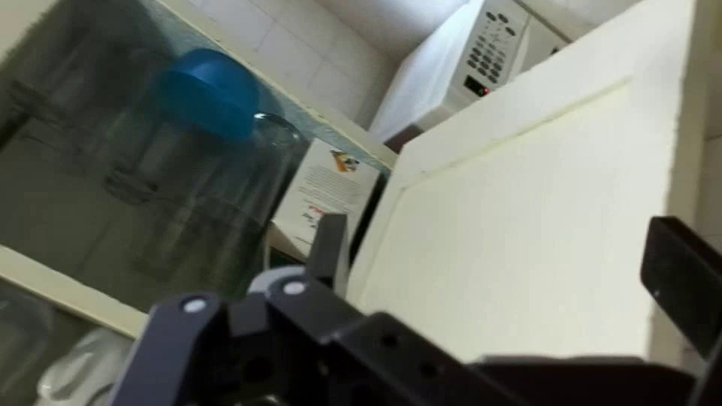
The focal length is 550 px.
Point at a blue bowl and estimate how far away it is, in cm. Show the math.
Location: (206, 89)
Endpoints: (161, 75), (258, 106)
Size in the image = √((258 − 161)² + (106 − 75)²) = 102 px
Real size ≈ 10.7 cm
Distance from the camera = focal length × real size ÷ size in the image = 550 × 10.7 ÷ 102 = 57.7 cm
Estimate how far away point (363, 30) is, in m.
1.056
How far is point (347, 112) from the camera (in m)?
1.027
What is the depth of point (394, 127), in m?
0.845
